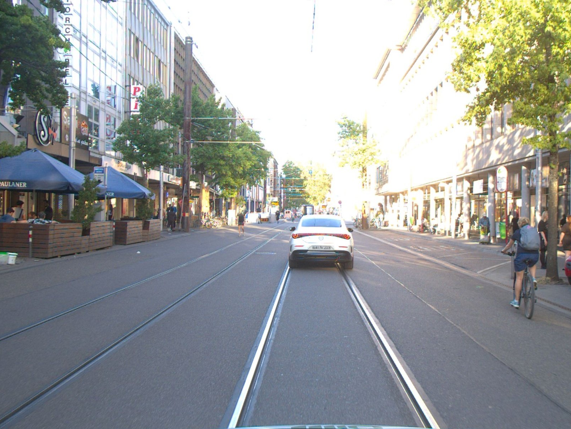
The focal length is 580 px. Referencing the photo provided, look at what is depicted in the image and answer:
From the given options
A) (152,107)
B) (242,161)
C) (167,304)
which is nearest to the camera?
(167,304)

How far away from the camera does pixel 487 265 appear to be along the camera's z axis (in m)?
18.5

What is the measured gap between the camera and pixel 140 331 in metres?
7.53

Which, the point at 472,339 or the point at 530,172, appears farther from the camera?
the point at 530,172

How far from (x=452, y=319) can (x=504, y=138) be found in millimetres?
22418

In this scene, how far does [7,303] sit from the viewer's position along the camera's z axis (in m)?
9.60

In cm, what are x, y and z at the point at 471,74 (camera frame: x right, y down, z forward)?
(471, -337, 1439)

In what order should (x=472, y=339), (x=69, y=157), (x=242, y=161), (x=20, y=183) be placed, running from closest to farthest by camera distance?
1. (x=472, y=339)
2. (x=20, y=183)
3. (x=69, y=157)
4. (x=242, y=161)

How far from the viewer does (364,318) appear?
27.7 ft

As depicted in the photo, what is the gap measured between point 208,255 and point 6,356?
1460 cm

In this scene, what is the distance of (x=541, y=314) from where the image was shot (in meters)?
9.53

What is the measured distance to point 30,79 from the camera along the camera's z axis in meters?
18.3

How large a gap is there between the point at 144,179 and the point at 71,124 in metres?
11.0

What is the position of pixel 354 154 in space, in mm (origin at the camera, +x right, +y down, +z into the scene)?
(7241, -5973, 60209)

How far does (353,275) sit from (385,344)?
7444 millimetres

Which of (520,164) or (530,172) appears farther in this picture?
(520,164)

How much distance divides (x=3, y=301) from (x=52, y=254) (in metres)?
8.21

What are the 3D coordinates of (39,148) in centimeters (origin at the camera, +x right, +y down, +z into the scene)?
(-955, -243, 2273)

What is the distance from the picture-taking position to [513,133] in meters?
27.5

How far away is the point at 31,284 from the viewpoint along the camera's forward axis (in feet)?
39.2

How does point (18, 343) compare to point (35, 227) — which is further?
point (35, 227)

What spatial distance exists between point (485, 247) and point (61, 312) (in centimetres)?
2058

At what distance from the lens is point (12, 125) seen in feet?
76.0
